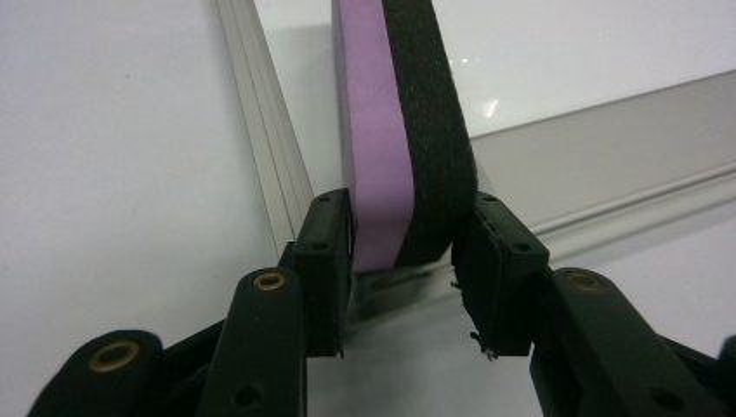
the eraser located at (400, 131) vs pixel (186, 39), which is further away
Answer in a sentence.
=> Pixel (186, 39) is farther.
Which one's nearer, pixel (361, 330) or pixel (82, 30)? Answer in a sentence.
=> Pixel (361, 330) is closer.
Estimate depth: pixel (275, 270). Answer in a sentence.
=> It's about 7.4 cm away.
Camera-to-pixel (240, 28) range? Answer in a sentence.
=> Its depth is about 17.2 cm.
Order pixel (396, 158) and pixel (549, 181) by distance to the camera: which is closest? Answer in a sentence.
=> Pixel (396, 158) is nearer.
